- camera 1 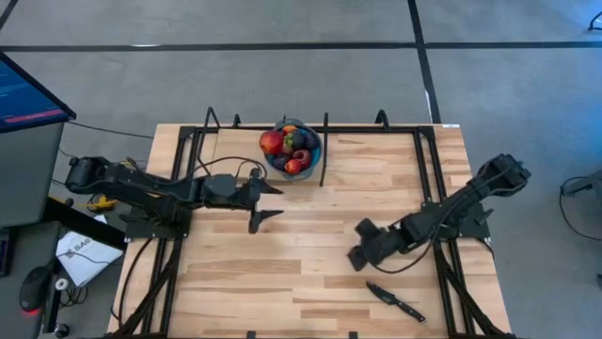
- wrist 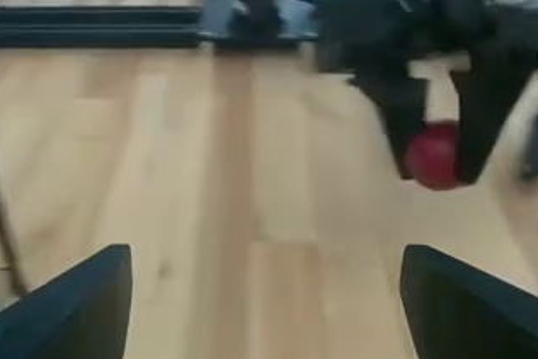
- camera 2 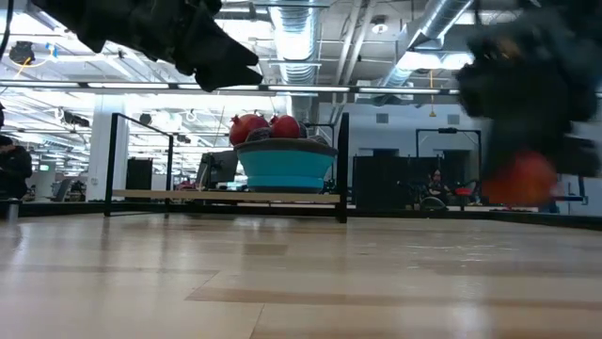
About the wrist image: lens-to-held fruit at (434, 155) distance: 35.9 centimeters
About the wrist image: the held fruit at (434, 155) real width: 3.2 centimeters
